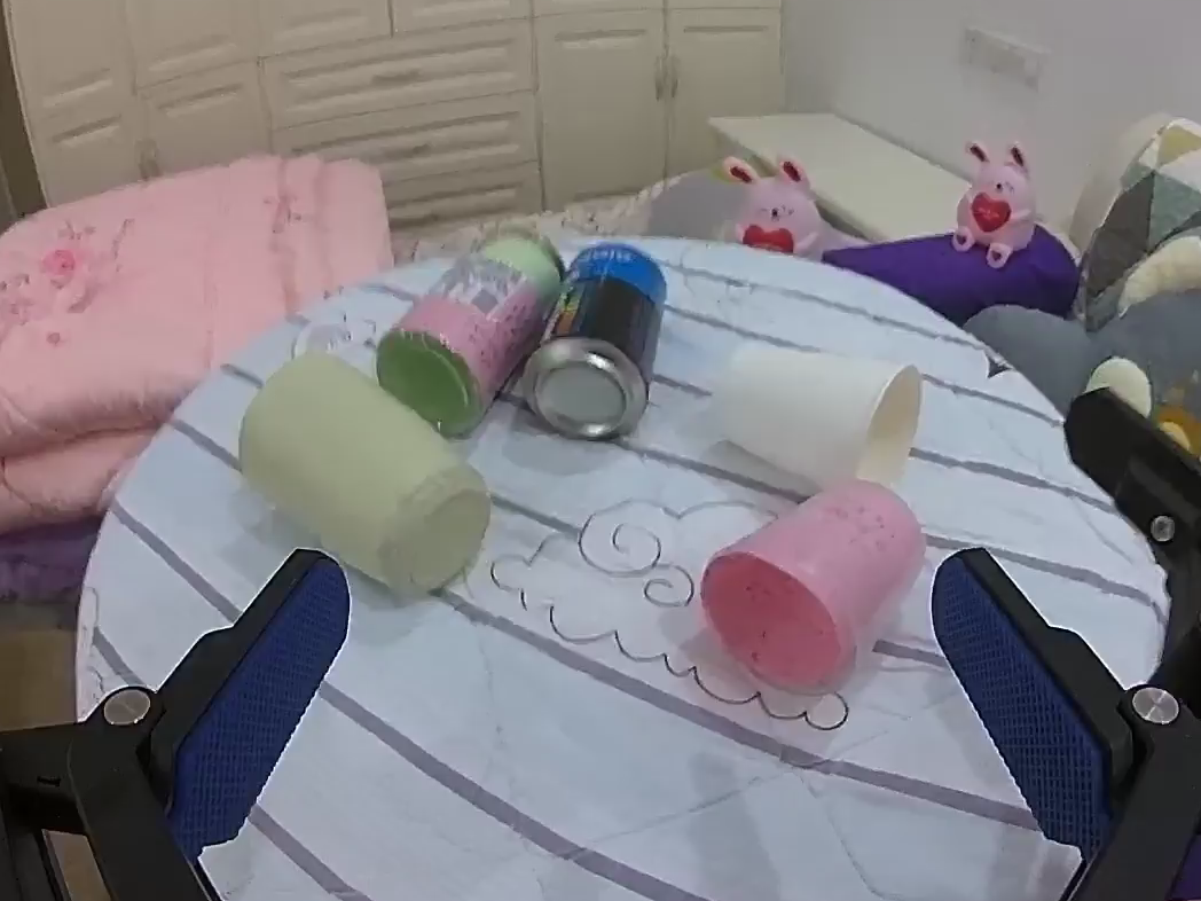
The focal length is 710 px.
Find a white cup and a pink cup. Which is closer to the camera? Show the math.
White cup: at (824, 418), depth ≈ 29.9 cm
Pink cup: at (807, 585), depth ≈ 22.1 cm
Depths: 22.1 < 29.9
Closer: pink cup
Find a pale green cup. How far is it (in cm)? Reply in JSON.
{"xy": [360, 476], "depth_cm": 26.4}
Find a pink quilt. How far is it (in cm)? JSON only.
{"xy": [79, 333], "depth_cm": 75.3}
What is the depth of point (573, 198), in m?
2.177
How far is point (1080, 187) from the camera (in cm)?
112.3
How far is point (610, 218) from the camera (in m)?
1.900
